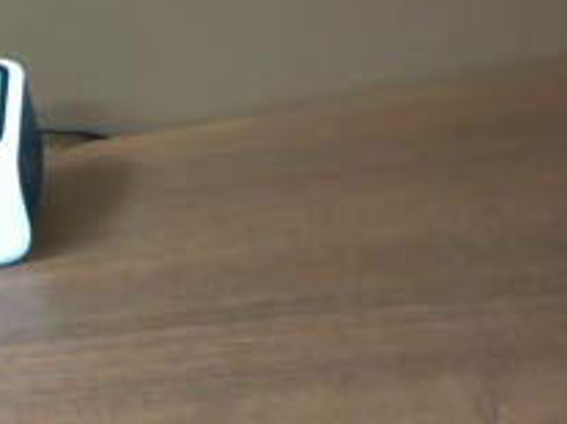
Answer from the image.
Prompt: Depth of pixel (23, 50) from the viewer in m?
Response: roughly 0.590 m

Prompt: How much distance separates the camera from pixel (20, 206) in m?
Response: roughly 0.481 m

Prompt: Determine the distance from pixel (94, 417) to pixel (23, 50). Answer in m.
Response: roughly 0.307 m

